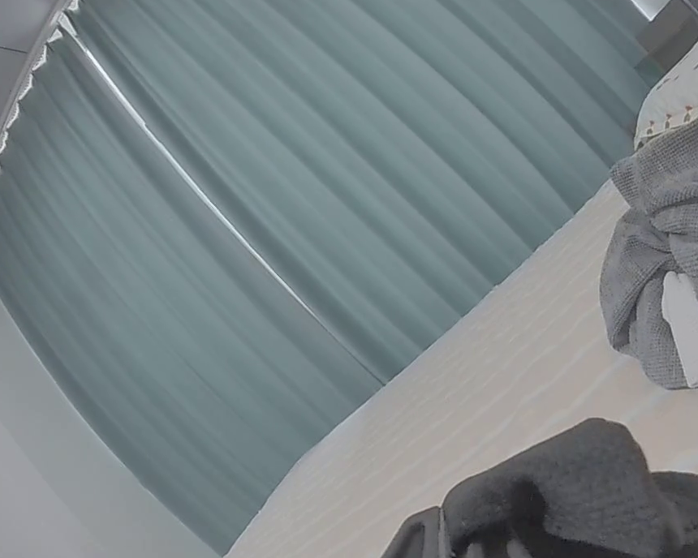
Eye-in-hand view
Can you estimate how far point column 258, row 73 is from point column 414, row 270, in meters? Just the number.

0.99

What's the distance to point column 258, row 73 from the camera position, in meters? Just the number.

1.60

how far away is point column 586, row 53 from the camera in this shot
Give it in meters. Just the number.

1.23

